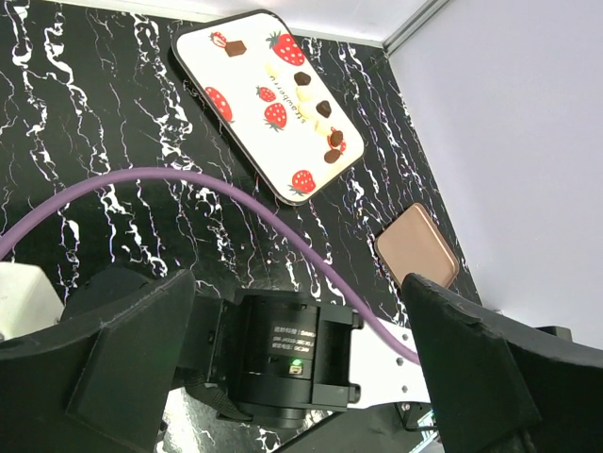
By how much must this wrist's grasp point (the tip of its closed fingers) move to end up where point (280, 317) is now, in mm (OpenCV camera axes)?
(-12, 36, 85)

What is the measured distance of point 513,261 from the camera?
0.832 meters

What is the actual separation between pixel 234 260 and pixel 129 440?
18.47 inches

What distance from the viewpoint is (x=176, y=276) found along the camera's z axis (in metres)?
0.130

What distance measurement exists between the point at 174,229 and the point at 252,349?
0.340m

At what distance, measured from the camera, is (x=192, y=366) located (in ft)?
0.651

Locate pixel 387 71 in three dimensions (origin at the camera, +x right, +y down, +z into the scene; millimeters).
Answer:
(213, -397, 916)

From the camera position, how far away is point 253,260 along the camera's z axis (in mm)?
578

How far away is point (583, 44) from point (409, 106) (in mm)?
355

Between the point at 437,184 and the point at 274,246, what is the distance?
492mm

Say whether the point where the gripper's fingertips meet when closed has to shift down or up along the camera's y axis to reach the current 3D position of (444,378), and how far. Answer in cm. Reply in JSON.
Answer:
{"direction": "down", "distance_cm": 2.5}

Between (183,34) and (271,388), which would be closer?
(271,388)

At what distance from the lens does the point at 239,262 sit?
564mm

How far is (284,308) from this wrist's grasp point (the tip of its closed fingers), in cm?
9.4

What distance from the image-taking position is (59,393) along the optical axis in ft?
0.221

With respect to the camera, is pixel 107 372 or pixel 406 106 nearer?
pixel 107 372

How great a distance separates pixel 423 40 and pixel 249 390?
0.944 m

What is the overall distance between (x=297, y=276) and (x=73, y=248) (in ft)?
1.060

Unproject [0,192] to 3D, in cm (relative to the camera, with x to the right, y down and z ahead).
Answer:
(-35.7, -4.5, 42.9)

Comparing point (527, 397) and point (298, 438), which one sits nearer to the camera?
point (527, 397)

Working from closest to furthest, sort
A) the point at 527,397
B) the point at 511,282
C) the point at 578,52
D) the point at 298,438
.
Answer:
1. the point at 527,397
2. the point at 298,438
3. the point at 578,52
4. the point at 511,282

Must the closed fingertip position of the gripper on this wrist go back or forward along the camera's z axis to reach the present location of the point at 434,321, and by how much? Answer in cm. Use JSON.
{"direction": "back", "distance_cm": 3.4}

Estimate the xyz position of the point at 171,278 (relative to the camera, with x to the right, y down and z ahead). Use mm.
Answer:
(-45, 17, 127)

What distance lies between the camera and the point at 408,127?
2.929 ft

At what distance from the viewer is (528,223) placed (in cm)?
79.0

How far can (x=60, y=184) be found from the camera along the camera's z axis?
464 millimetres

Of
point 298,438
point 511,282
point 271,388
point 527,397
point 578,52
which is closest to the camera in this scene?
point 527,397
